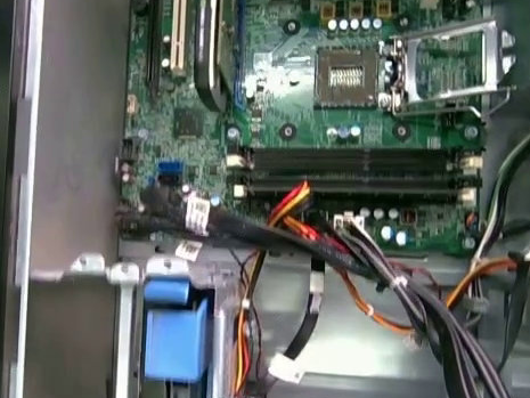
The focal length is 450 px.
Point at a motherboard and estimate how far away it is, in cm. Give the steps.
Position in the image: (263, 68)
Edge pixels: (126, 105), (466, 110)
Size in the image = sqrt((466 - 126)^2 + (110 - 105)^2) = 340 px
Real size ≈ 23.0 cm
Distance = focal length * real size / size in the image = 450 * 23.0 / 340 = 30.4 cm
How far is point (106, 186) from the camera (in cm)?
31.0
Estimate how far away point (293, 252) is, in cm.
25.2
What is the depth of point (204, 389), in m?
0.189
